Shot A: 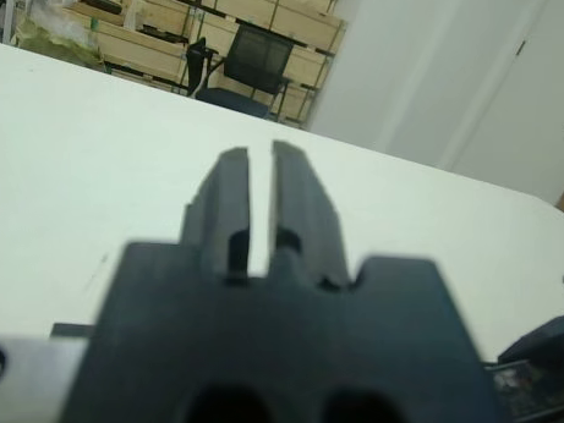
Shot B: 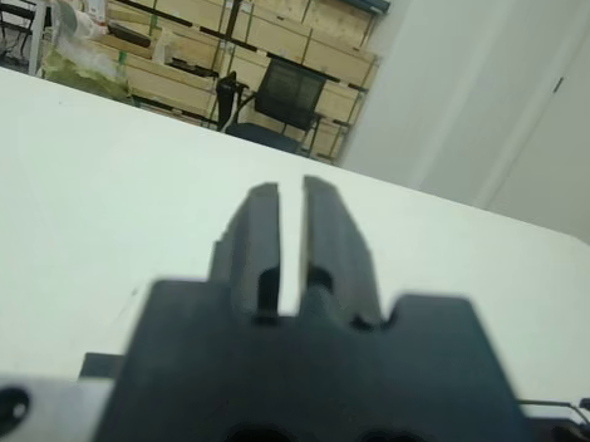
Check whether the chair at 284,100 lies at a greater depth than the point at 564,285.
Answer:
Yes
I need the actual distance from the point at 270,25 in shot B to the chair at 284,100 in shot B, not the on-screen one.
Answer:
2.4 ft
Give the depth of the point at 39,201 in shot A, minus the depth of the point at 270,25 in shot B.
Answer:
-8.5 ft
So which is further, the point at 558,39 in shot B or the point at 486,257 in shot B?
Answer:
The point at 558,39 in shot B
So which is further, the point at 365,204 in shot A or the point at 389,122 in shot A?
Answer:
The point at 389,122 in shot A
